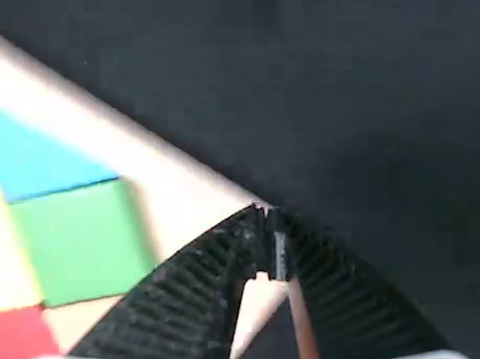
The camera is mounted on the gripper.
Suppose the blue triangle gets nudged to the left in the picture; would it end up more centred?
No

Sorting detections by x descending, would the blue triangle come before or after an object sitting exactly at the image centre?
After

If the photo is trimmed a little at a time from the top, which of the green square or the blue triangle gets cut off first?
The blue triangle

